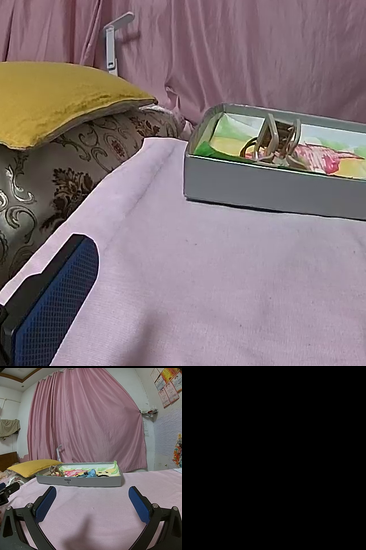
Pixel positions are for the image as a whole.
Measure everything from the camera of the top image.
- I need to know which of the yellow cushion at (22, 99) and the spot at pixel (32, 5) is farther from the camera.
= spot at pixel (32, 5)
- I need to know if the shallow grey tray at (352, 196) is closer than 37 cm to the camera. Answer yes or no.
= yes
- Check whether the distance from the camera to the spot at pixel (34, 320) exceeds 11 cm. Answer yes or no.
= no
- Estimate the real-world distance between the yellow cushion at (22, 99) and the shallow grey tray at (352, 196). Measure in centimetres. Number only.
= 50.6
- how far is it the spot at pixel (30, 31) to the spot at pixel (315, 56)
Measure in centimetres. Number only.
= 134.0
